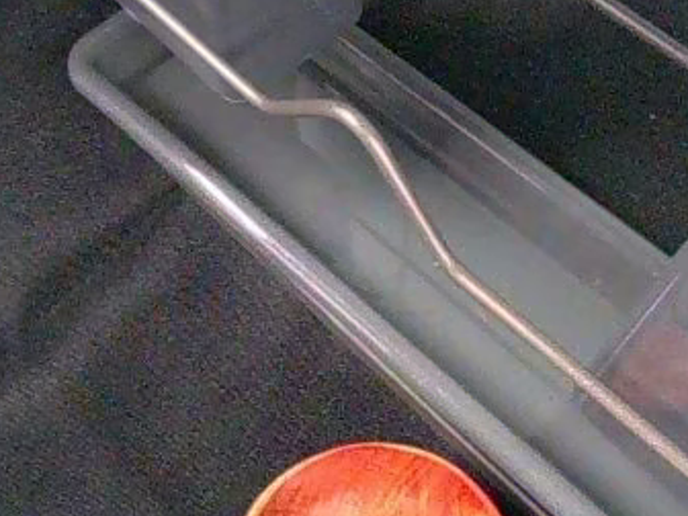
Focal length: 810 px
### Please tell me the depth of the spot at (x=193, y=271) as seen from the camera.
The spot at (x=193, y=271) sits about 0.217 metres away.

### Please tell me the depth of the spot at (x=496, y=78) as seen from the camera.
The spot at (x=496, y=78) sits about 0.251 metres away.

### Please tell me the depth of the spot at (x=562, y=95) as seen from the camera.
The spot at (x=562, y=95) sits about 0.249 metres away.

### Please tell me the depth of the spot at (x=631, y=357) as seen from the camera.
The spot at (x=631, y=357) sits about 0.127 metres away.

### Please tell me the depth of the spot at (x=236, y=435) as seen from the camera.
The spot at (x=236, y=435) sits about 0.199 metres away.

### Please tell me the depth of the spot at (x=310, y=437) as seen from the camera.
The spot at (x=310, y=437) sits about 0.199 metres away.

